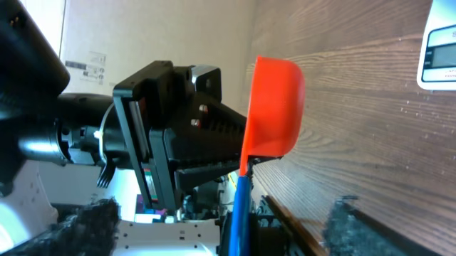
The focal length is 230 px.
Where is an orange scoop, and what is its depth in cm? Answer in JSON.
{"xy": [278, 93], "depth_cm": 12.4}
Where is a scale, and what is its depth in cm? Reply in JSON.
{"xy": [436, 75], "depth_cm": 24.3}
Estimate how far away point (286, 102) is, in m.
0.12
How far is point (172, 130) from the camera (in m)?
0.14
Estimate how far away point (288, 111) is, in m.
0.12
